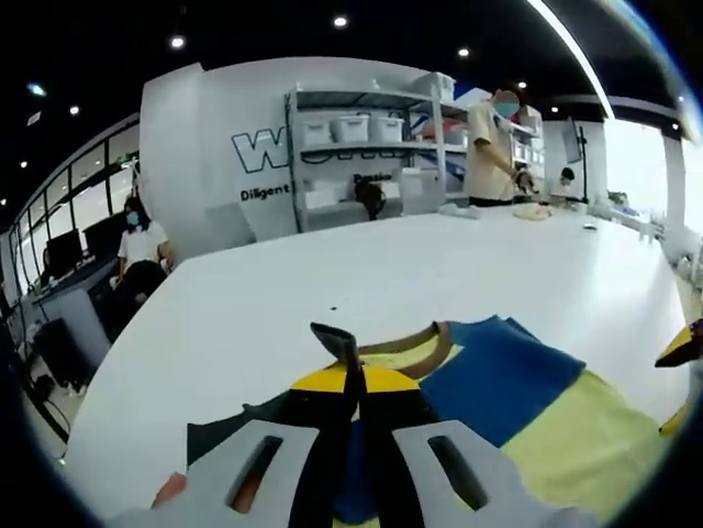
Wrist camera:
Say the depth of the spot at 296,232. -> 247.6 cm.
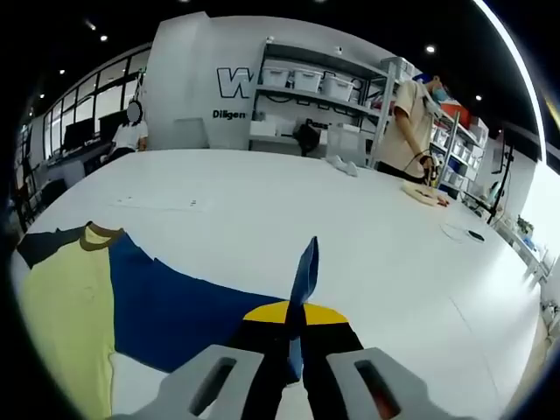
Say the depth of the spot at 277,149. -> 188.6 cm.
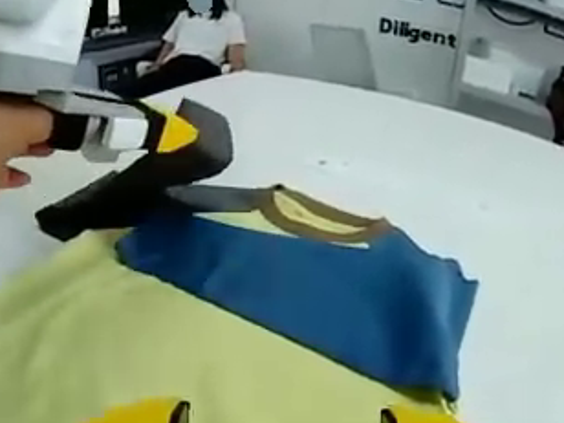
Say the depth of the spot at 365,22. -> 237.9 cm.
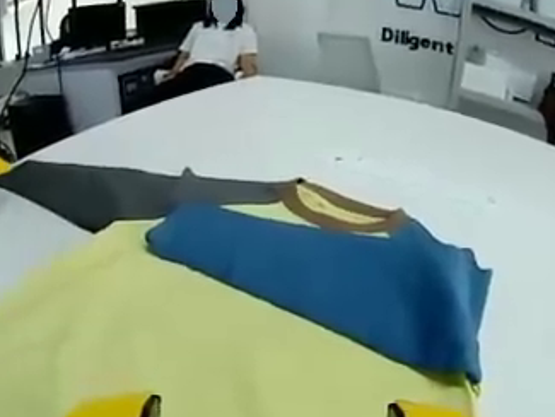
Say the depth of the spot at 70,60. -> 203.8 cm.
